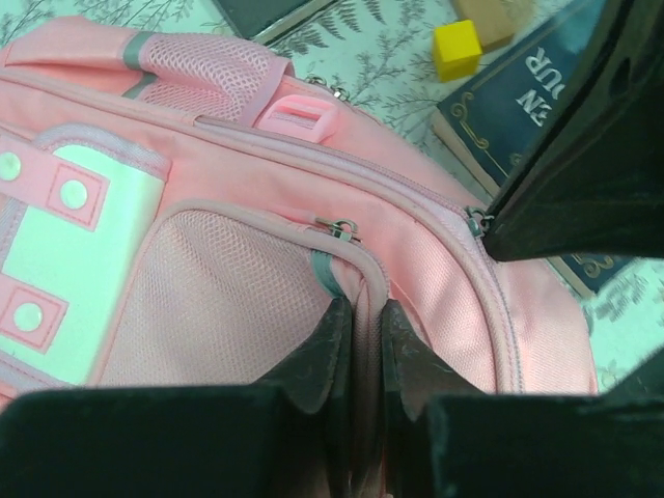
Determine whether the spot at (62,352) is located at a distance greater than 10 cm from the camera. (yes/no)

Yes.

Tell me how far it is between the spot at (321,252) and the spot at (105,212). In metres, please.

Somewhere around 0.120 m.

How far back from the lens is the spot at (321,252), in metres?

I'd estimate 0.151 m.

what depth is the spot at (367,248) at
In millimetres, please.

Depth: 158 mm.

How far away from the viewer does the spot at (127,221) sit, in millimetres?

Close to 212 mm.

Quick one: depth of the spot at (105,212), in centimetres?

Its depth is about 21.5 cm.

